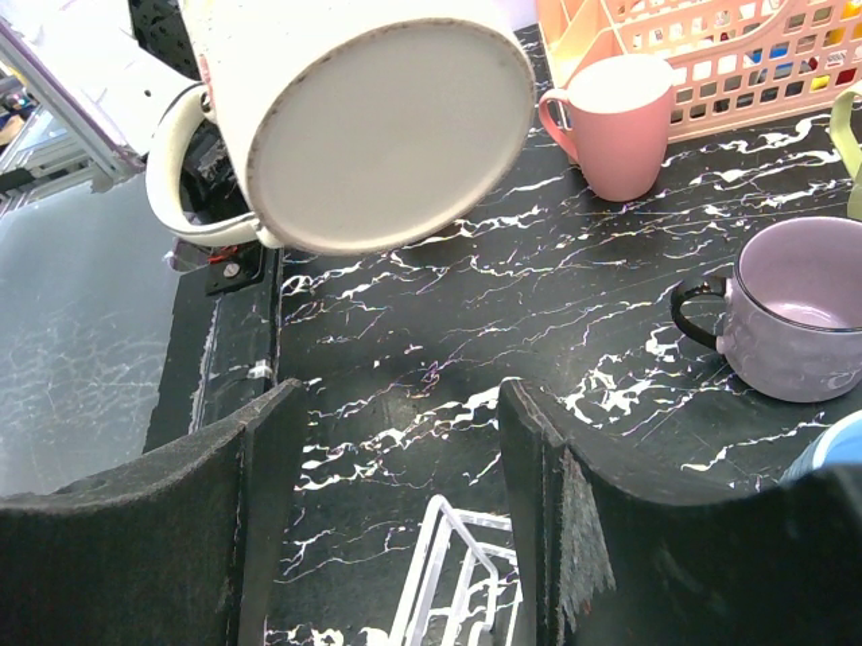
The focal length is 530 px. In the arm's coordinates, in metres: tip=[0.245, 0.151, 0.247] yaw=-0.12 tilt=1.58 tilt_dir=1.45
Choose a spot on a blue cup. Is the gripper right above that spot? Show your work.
Blue cup: at (839, 444)
Going straight down, the gripper lands at: (518, 590)
Offset right in the picture ≈ 0.169 m
Offset up in the picture ≈ 0.030 m
Picture right, in the arm's axes = (cos(yaw), sin(yaw)) = (cos(-0.12), sin(-0.12)) = (0.993, -0.120)
Picture up, in the arm's axes = (-sin(yaw), cos(yaw)) = (0.120, 0.993)
Move = offset right × picture right + offset up × picture up = 0.169 × (0.993, -0.120) + 0.030 × (0.120, 0.993) = (0.171, 0.010) m
Goal = tip + move = (0.245, 0.151) + (0.171, 0.010) = (0.416, 0.161) m
Distance to move = √(0.171² + 0.010²) = 0.171 m
Lined up (within 0.02 m)? 0.171 ≥ 0.02, so no
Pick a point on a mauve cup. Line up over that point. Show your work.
Mauve cup: at (791, 339)
Going straight down, the gripper lands at: (518, 590)
Offset right in the picture ≈ 0.175 m
Offset up in the picture ≈ 0.095 m
Picture right, in the arm's axes = (cos(yaw), sin(yaw)) = (cos(-0.12), sin(-0.12)) = (0.993, -0.120)
Picture up, in the arm's axes = (-sin(yaw), cos(yaw)) = (0.120, 0.993)
Move = offset right × picture right + offset up × picture up = 0.175 × (0.993, -0.120) + 0.095 × (0.120, 0.993) = (0.185, 0.073) m
Goal = tip + move = (0.245, 0.151) + (0.185, 0.073) = (0.430, 0.224) m
Distance to move = √(0.185² + 0.073²) = 0.199 m
Lined up to begin with (within 0.02 m)? 0.199 ≥ 0.02, so no
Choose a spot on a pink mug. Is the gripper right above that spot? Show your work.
Pink mug: at (617, 101)
Going straight down, the gripper lands at: (518, 590)
Offset right in the picture ≈ 0.136 m
Offset up in the picture ≈ 0.323 m
Picture right, in the arm's axes = (cos(yaw), sin(yaw)) = (cos(-0.12), sin(-0.12)) = (0.993, -0.120)
Picture up, in the arm's axes = (-sin(yaw), cos(yaw)) = (0.120, 0.993)
Move = offset right × picture right + offset up × picture up = 0.136 × (0.993, -0.120) + 0.323 × (0.120, 0.993) = (0.174, 0.304) m
Goal = tip + move = (0.245, 0.151) + (0.174, 0.304) = (0.419, 0.455) m
Distance to move = √(0.174² + 0.304²) = 0.350 m
Lined up (within 0.02 m)? 0.350 ≥ 0.02, so no
